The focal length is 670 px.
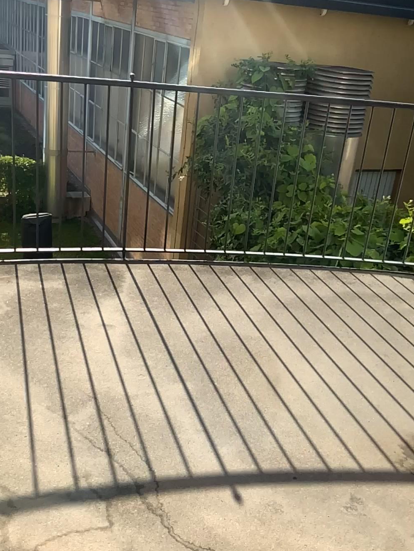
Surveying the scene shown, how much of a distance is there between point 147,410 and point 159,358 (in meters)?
0.41

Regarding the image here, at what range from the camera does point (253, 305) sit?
11.7 ft

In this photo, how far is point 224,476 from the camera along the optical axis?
2252 mm

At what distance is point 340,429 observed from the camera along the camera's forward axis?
2592mm

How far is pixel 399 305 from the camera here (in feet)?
12.4

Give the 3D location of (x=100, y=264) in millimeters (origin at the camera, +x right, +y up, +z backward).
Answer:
(-622, 62, -3880)

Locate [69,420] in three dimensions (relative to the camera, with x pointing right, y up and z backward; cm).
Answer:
(-51, -53, -243)

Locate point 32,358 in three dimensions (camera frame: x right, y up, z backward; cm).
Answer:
(-74, -35, -280)

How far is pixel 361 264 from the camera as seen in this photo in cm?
432

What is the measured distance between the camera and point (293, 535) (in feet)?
6.67

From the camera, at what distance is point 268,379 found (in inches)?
113

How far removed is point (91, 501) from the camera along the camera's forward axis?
2062 millimetres

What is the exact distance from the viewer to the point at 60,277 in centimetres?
363

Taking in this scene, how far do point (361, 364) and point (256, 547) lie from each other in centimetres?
134
